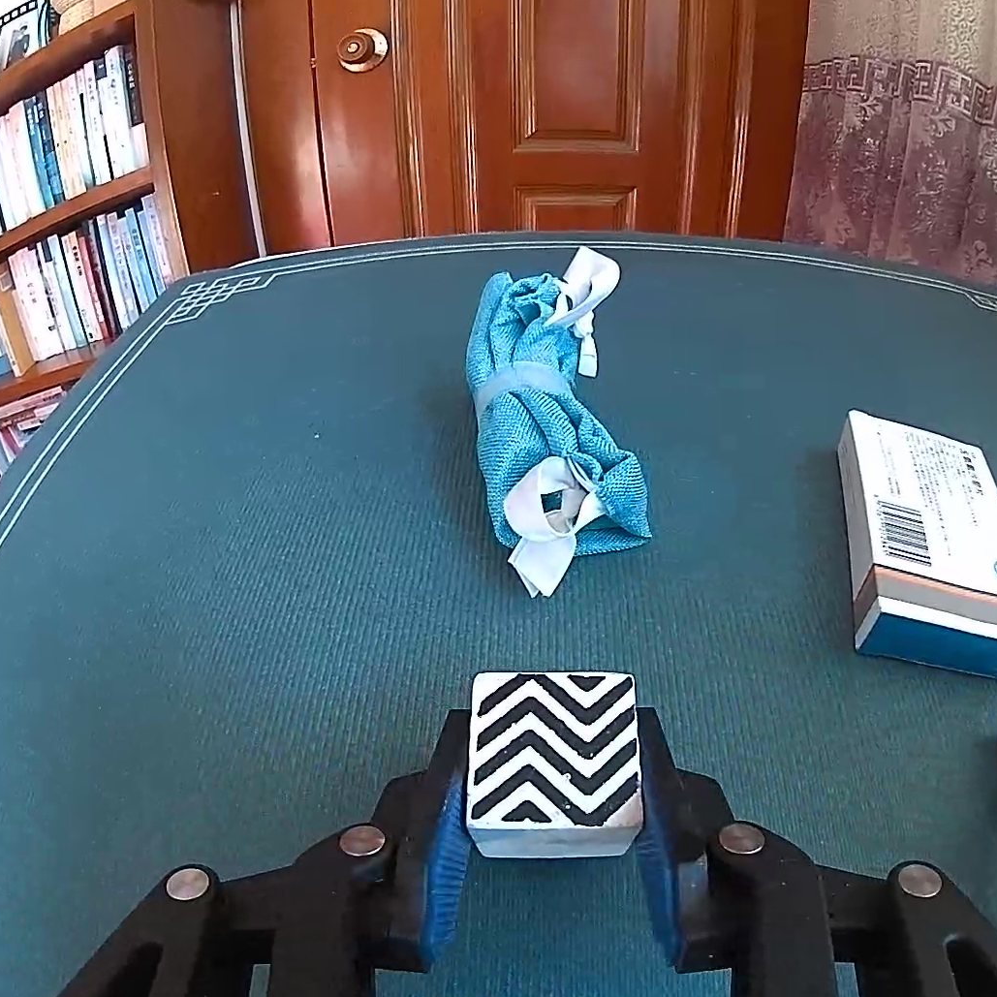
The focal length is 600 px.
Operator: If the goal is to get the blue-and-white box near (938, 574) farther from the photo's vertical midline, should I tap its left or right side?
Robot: Left
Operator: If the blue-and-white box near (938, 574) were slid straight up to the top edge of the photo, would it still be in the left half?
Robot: No
